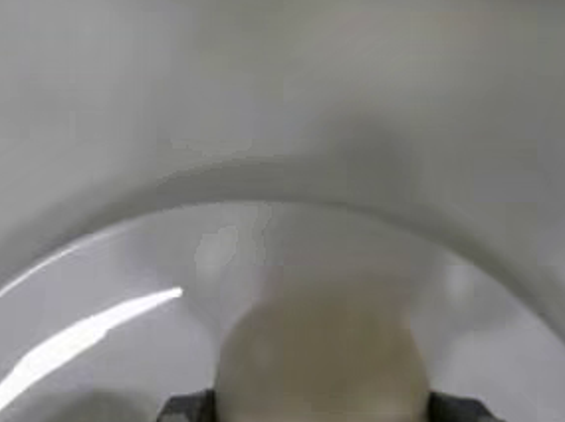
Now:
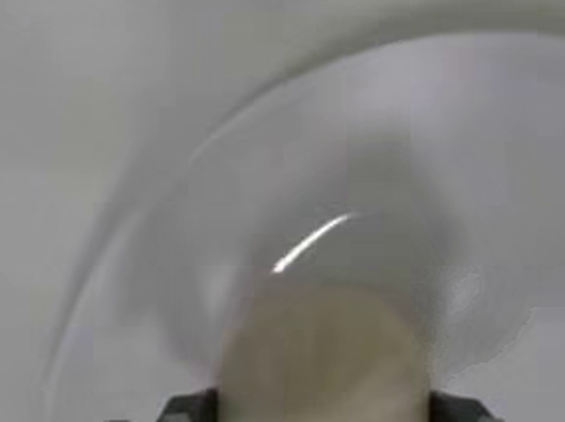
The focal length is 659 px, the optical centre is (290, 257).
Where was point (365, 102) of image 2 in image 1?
[134, 257]
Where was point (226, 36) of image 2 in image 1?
[21, 189]
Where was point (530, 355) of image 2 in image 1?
out of view
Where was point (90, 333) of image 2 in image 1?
out of view
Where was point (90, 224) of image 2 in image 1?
out of view
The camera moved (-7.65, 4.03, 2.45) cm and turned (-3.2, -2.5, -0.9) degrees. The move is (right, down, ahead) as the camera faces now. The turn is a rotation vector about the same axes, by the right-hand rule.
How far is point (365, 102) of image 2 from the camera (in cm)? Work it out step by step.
Same point in image 1: (134, 257)
Lens distortion: small
Corrected for the turn = (134, 257) rotated by (3.2, 2.5, 0.9) degrees = (164, 218)
Shift in x = 164 − 365 = -201 px
Pixels from centre = 164 − 290 = -126 px
Depth = (focal length × move right − pixels from centre × move ahead) ÷ shift = (659 × (-7.65) − (-126) × 2.45) ÷ (-201) = (-5041.35 − (-308.7)) ÷ (-201) = -4732.65 ÷ (-201) = 23.5 cm
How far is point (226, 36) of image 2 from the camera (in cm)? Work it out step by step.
Same point in image 1: (21, 189)
Lens distortion: small
Corrected for the turn = (21, 189) rotated by (3.2, 2.5, 0.9) degrees = (53, 149)
Shift in x = 53 − 226 = -173 px
Pixels from centre = 53 − 290 = -237 px
Depth = (focal length × move right − pixels from centre × move ahead) ÷ shift = (659 × (-7.65) − (-237) × 2.45) ÷ (-173) = (-5041.35 − (-580.65)) ÷ (-173) = -4460.7 ÷ (-173) = 25.8 cm
